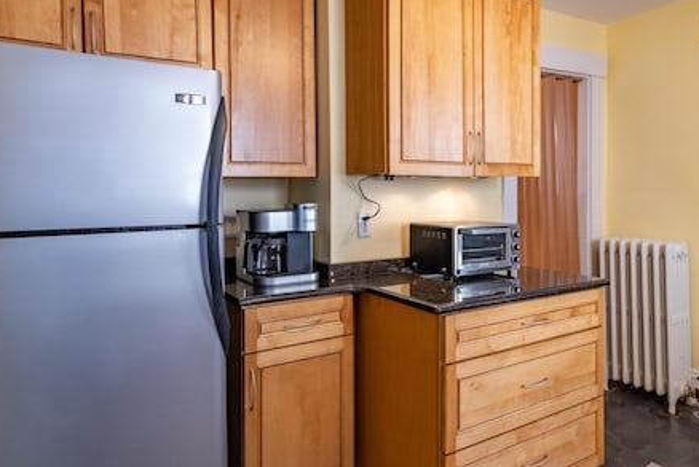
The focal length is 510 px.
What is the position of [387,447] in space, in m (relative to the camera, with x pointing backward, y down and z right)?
(-1.99, 0.83, 0.15)

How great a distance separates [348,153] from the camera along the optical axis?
92.2 inches

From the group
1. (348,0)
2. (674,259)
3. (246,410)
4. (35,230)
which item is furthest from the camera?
(674,259)

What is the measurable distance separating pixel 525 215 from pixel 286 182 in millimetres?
1526

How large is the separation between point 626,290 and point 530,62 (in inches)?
60.6

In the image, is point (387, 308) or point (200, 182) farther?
point (387, 308)

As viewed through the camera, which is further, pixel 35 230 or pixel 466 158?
pixel 466 158

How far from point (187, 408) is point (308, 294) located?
63 centimetres

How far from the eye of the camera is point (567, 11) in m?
3.11

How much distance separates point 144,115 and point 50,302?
1.76 ft

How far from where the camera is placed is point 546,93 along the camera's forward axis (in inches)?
126

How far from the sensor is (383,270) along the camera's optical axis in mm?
2476

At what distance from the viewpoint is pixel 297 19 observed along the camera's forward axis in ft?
7.56

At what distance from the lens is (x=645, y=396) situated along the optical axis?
309cm

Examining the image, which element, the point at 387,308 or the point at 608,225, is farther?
the point at 608,225

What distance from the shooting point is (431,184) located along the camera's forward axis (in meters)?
2.65

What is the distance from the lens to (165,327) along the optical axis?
1424 mm

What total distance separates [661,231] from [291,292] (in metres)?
2.47

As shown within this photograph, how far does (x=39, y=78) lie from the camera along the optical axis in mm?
1223

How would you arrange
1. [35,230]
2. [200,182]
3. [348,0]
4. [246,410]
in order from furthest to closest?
1. [348,0]
2. [246,410]
3. [200,182]
4. [35,230]

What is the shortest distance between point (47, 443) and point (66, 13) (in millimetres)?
1465

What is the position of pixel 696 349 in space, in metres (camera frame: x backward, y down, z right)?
(-3.00, 0.68, 2.04)

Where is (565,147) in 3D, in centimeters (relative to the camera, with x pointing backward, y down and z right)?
(-331, -57, 142)
